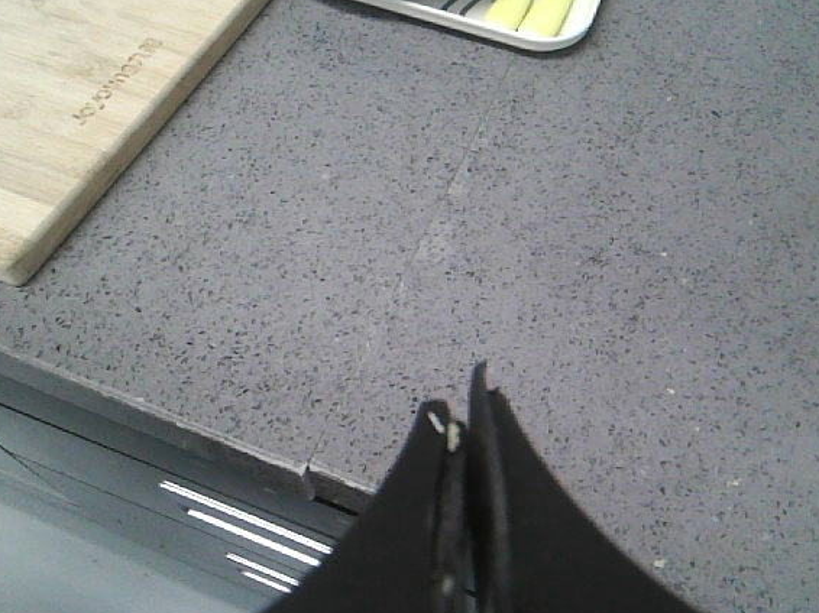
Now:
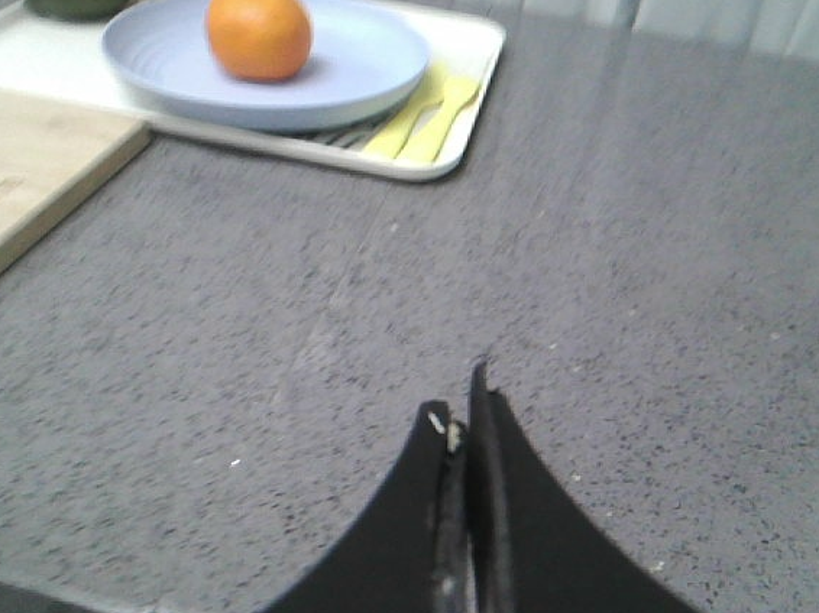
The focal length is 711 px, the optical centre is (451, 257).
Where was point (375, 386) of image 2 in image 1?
[490, 282]
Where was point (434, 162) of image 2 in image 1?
[560, 33]
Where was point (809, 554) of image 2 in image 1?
out of view
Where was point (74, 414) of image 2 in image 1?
[230, 286]
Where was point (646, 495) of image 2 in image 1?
[734, 414]
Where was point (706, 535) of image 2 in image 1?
[786, 458]
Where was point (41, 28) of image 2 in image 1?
out of view
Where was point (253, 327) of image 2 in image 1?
[380, 211]
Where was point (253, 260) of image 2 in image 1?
[379, 138]
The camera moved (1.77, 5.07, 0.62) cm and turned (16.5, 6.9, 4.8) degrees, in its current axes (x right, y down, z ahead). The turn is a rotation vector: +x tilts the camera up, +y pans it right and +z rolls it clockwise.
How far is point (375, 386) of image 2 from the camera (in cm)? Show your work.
Match in image 1: (490, 282)
Lens distortion: small
Without the rotation = (490, 282) rotated by (-16.5, -6.9, -4.8) degrees = (415, 495)
Parallax in y = 495 − 386 = 109 px
Pixels from centre = 495 − 257 = 238 px
Depth = (focal length × move down − pixels from centre × move ahead) / parallax = (711 × 5.07 − 238 × 0.62) / 109 = (3604.77 − 147.56) / 109 = 3457.21 / 109 = 31.7 cm
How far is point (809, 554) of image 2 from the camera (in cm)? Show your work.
Match in image 1: out of view, so can't triangulate
Depth by eye ≈ 27.4 cm
